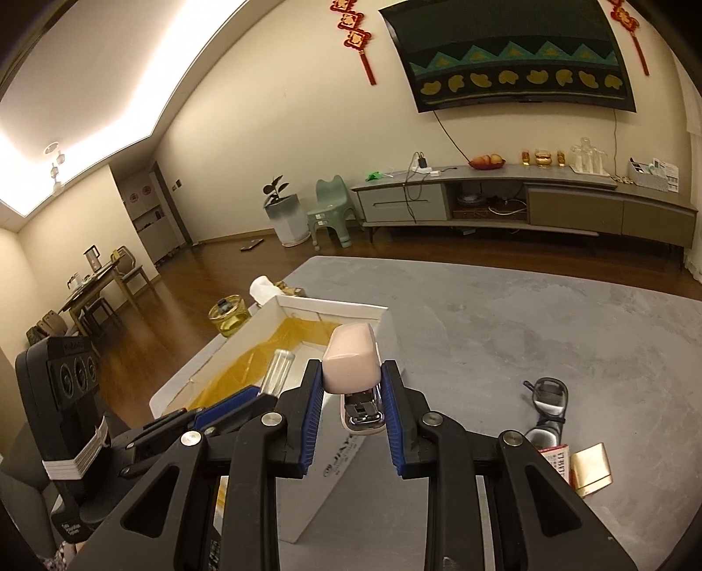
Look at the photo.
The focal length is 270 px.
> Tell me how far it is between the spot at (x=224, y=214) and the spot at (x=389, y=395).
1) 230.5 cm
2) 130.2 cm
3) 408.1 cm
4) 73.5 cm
3
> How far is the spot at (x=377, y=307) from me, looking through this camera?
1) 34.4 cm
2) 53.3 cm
1
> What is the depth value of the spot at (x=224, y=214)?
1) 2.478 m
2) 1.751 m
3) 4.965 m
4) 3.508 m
4
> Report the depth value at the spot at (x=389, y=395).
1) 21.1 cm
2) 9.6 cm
2
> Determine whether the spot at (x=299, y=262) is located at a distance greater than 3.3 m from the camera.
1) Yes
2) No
2
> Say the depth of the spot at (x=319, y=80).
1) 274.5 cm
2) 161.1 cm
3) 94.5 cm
2
